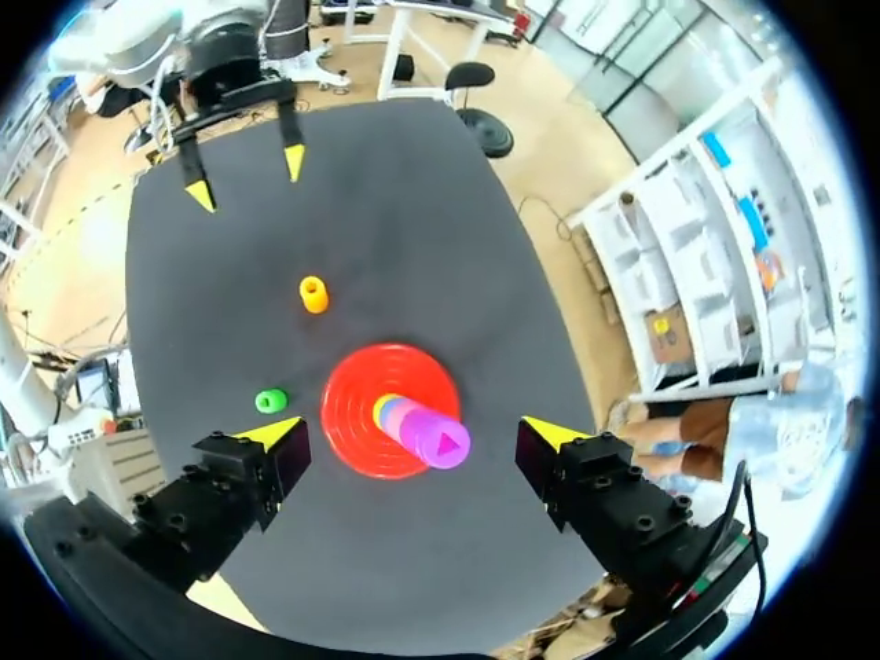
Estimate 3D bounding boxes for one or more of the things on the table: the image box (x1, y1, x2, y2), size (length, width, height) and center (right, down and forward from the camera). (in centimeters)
1. green cylinder: [254, 388, 289, 414], [3.1, 2.3, 5.3], [-18.9, 8.2, 28.9] cm
2. orange cylinder: [300, 275, 329, 314], [3.3, 3.1, 5.3], [-14.8, -4.0, 32.4] cm

